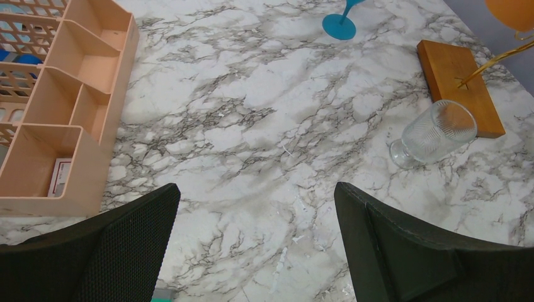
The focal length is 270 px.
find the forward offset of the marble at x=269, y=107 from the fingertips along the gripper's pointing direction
27.6 cm
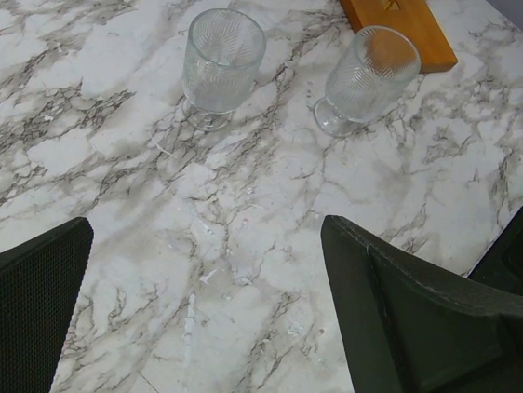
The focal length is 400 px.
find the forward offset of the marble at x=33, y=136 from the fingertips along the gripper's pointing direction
20.2 cm
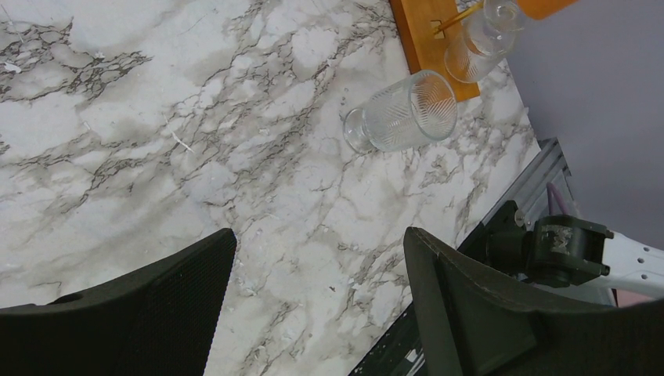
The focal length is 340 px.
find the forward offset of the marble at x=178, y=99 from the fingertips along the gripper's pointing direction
17.7 cm
